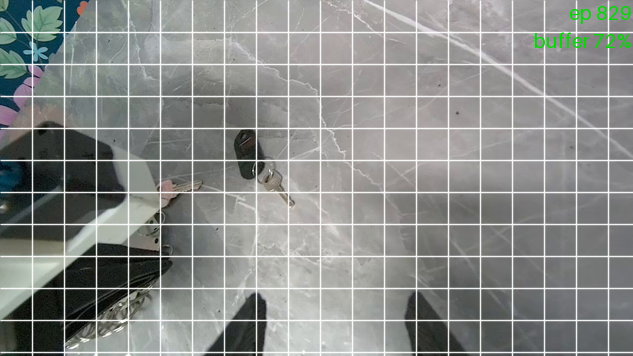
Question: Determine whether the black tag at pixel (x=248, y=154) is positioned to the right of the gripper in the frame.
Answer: no

